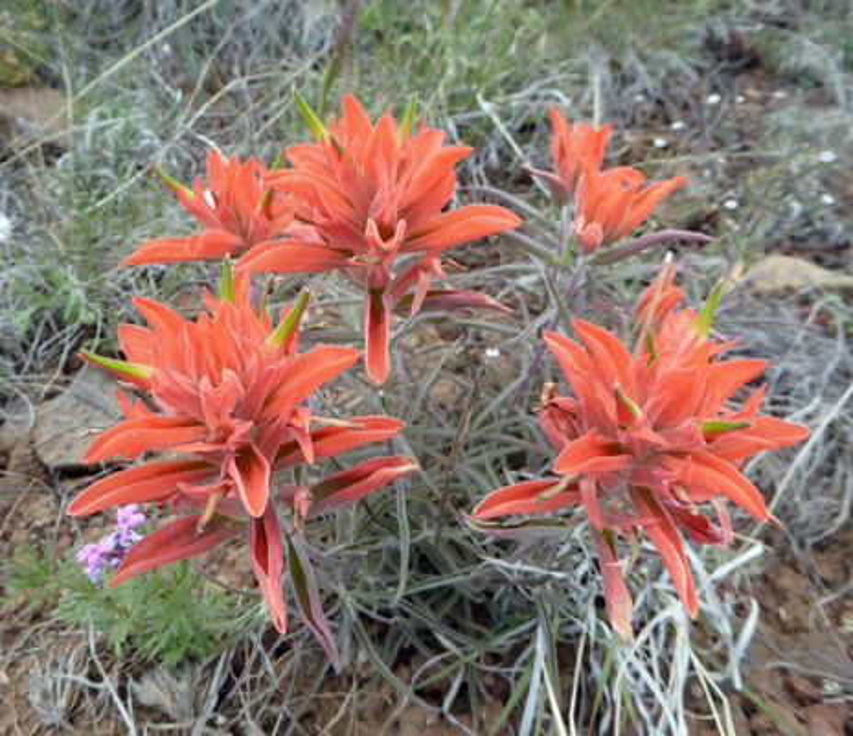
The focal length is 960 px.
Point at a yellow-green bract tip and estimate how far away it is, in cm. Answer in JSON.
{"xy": [289, 322], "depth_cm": 20.3}
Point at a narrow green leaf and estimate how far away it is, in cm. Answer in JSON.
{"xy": [309, 598], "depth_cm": 22.3}
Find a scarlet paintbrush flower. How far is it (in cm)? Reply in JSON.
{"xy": [230, 438], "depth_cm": 19.5}
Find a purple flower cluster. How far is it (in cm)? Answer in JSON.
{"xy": [113, 543], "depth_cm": 27.5}
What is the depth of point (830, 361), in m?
0.396
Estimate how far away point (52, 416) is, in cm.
37.9
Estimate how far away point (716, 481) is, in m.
0.201
